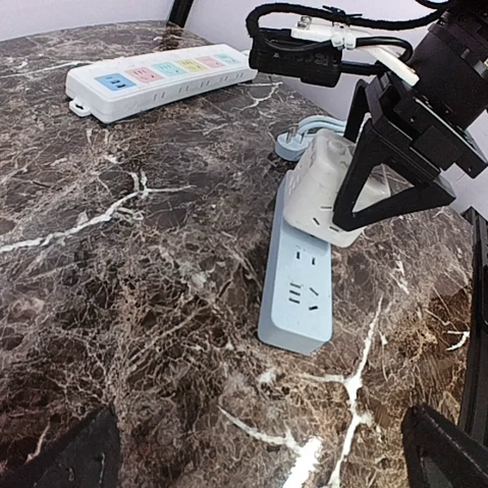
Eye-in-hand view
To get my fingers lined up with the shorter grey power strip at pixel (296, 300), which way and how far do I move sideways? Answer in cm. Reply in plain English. The TCP must translate sideways to align with the shorter grey power strip at pixel (296, 300), by 2.2 cm right.
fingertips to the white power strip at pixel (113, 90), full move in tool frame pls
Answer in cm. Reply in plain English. The TCP reaches the white power strip at pixel (113, 90) after a tool-frame translation of 14.4 cm left, 10.3 cm up and 26.9 cm forward.
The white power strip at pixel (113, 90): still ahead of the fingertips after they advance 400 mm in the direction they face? No
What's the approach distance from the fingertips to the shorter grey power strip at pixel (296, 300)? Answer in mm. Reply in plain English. Looking down the gripper's axis, the fingertips are behind the shorter grey power strip at pixel (296, 300) by 128 mm.
